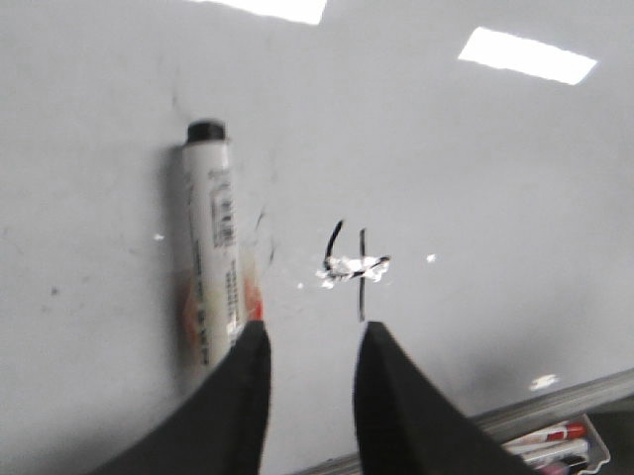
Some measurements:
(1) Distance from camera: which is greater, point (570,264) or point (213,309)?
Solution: point (570,264)
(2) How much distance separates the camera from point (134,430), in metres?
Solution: 0.179
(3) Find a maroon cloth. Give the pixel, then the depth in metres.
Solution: Not in this picture.
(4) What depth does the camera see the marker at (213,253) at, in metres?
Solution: 0.169
